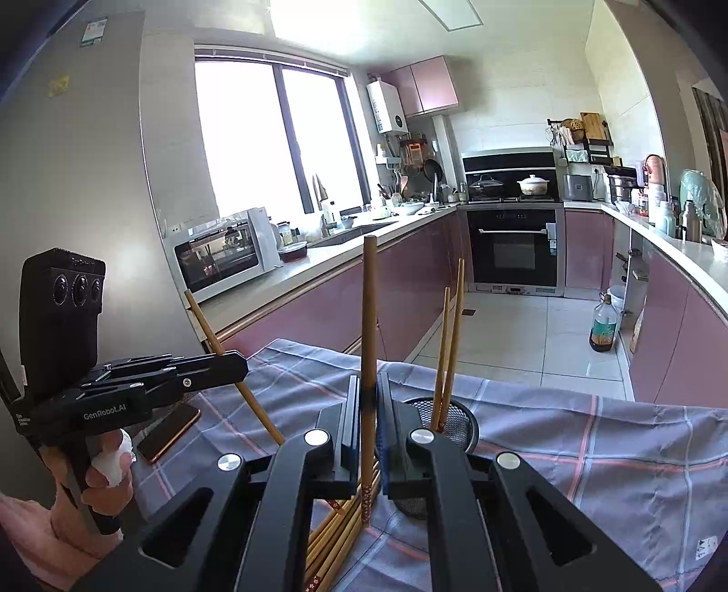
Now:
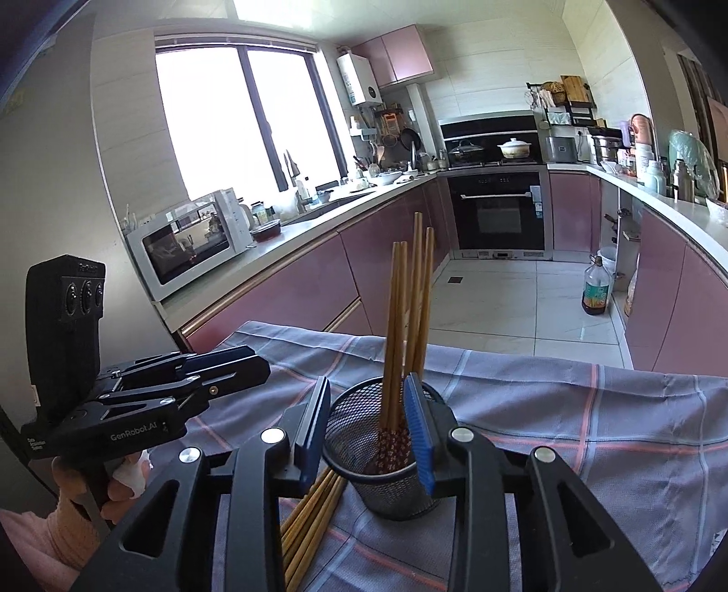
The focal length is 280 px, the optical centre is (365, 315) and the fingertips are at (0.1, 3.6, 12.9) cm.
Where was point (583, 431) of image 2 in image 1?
[581, 449]
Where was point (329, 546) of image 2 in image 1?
[363, 541]
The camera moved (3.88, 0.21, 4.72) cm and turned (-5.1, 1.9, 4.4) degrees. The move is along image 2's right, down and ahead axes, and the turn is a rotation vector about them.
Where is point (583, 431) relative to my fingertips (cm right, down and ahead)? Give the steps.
Match in image 1: (581, 449)
Lens distortion: too large to triangulate
Estimated depth ≈ 18.8 cm
Right of the camera ≈ 20.6 cm
Down from the camera ≈ 11.0 cm
Offset = (right, down, depth) - fingertips = (20.6, 11.0, 18.8) - (0.1, 3.6, 12.9) = (20.5, 7.4, 5.9) cm
Between the fingers? no
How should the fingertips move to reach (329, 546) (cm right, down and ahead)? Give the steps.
Match in image 1: (363, 541)
Lens distortion: significant, but it mostly cancels in the depth
Without the rotation = (363, 541) rotated by (5.1, -1.9, -4.4) degrees = (369, 502)
Disparity in y = 502 - 546 = -44 px
Pixels from centre = 502 - 315 = 187 px
Depth = (focal length * move down - pixels from centre * move ahead) / disparity = (280 * 0.21 - 187 * 4.72) / (-44) = (58.8 - 882.64) / (-44) = -823.84 / (-44) = 18.7 cm
Right of the camera ≈ -3.3 cm
Down from the camera ≈ 20.8 cm
Offset = (right, down, depth) - fingertips = (-3.3, 20.8, 18.7) - (0.1, 3.6, 12.9) = (-3.4, 17.2, 5.8) cm
Between the fingers? no
